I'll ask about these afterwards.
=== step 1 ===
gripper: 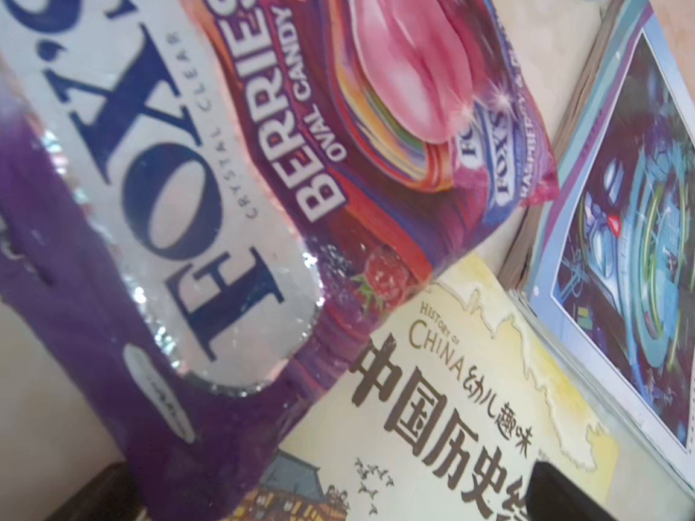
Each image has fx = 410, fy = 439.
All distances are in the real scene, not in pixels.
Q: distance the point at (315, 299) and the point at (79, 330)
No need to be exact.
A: 2 inches
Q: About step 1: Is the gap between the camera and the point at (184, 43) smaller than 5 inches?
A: yes
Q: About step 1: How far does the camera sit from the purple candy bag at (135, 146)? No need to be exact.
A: 3 inches
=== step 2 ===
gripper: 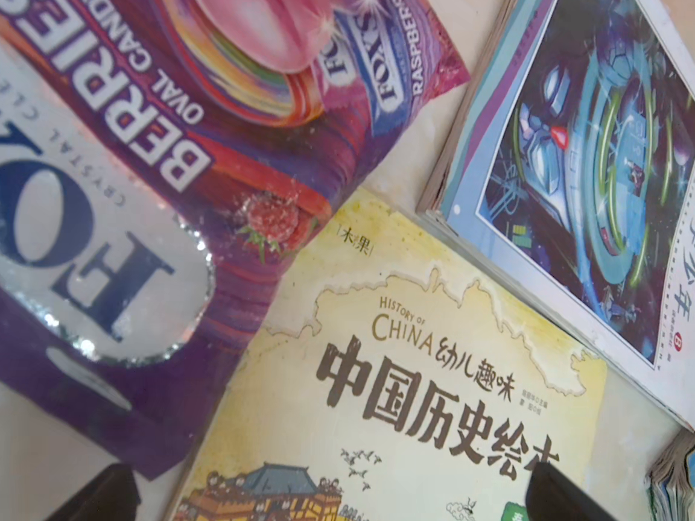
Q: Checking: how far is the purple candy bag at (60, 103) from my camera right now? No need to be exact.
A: 3 inches
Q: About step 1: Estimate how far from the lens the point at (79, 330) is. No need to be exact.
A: 3 inches
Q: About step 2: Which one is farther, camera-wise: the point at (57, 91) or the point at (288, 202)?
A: the point at (288, 202)
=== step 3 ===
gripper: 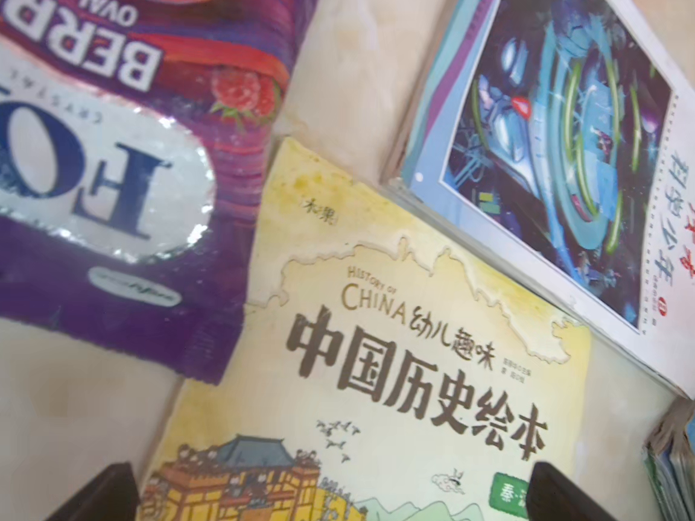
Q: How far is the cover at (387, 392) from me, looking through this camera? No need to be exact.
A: 6 inches
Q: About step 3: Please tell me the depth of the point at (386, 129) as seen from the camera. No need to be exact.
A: 7 inches
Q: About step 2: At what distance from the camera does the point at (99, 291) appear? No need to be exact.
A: 4 inches
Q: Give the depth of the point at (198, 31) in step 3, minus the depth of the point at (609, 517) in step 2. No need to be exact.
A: 1 inch
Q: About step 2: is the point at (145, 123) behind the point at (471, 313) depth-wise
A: no
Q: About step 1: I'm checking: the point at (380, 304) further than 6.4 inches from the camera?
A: no
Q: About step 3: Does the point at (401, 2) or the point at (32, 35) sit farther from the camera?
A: the point at (401, 2)
